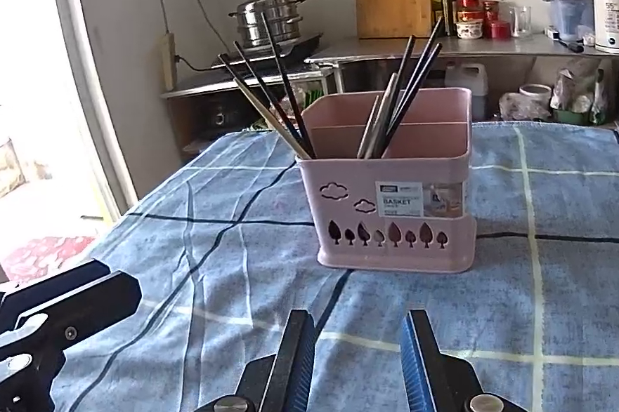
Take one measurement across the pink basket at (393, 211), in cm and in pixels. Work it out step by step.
Real span ~ 13.9 cm
Edge pixels: (304, 186), (467, 179)
Span in the image = sqrt((467 - 304)**2 + (186 - 179)**2) = 163 px
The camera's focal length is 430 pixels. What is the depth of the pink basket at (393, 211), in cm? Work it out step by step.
Depth = focal length * real span / span in the image = 430 * 13.9 / 163 = 36.7 cm
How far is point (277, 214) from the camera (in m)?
0.507
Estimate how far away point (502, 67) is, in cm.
158.1
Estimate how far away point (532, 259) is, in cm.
36.5
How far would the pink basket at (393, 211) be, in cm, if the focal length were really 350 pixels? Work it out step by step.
Depth = focal length * real span / span in the image = 350 * 13.9 / 163 = 29.8 cm
